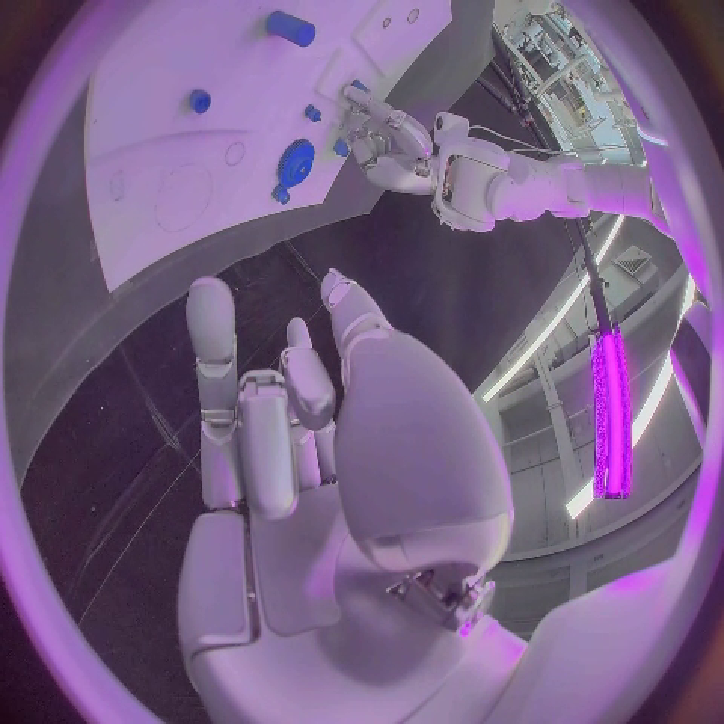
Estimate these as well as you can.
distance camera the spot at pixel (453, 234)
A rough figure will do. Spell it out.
Thirty-five inches.

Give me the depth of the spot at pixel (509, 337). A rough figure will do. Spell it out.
Forty-one inches.

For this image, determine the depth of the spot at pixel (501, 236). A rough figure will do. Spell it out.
Thirty-four inches.

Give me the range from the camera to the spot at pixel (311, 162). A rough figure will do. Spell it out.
Nine inches.

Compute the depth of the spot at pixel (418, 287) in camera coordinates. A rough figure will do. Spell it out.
Forty inches.

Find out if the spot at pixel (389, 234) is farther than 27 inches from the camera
Yes.

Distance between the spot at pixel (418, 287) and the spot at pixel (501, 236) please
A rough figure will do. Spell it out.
Twenty-two inches.

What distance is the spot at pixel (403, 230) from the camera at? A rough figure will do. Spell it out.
Thirty-six inches.

